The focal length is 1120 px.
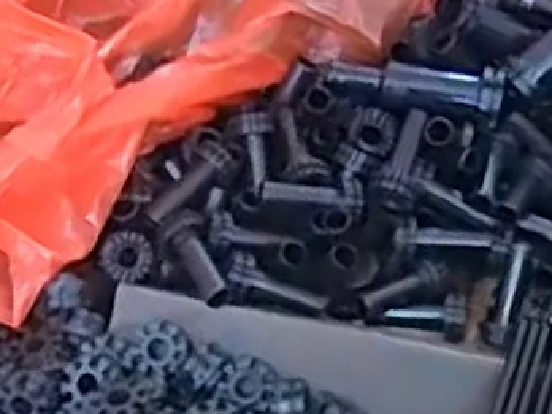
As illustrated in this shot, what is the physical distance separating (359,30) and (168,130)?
0.086 m

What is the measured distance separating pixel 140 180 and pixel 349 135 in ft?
0.269

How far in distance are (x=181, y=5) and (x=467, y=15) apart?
0.113 m

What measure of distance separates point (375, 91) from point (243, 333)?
4.29 inches

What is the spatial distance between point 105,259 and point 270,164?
2.83 inches

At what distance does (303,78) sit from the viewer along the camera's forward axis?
1.445 feet

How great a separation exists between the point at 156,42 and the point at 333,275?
0.118 meters

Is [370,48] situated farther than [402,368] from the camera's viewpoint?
Yes

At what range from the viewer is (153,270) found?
40.5 cm

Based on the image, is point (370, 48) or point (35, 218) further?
point (370, 48)

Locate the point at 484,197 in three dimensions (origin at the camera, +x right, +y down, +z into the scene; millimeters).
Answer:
(78, -4, 423)

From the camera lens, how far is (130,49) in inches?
17.43

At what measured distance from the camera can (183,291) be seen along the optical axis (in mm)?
405

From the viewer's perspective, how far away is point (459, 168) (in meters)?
0.427

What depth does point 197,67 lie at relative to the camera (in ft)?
1.357

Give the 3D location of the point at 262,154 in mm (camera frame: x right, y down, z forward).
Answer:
(-5, -20, 432)

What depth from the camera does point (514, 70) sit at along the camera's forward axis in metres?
0.443

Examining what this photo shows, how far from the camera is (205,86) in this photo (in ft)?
1.373

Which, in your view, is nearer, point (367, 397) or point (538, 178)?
point (367, 397)

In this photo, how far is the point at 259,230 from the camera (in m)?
0.422

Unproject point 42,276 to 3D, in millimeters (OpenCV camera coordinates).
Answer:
(-82, 25, 392)
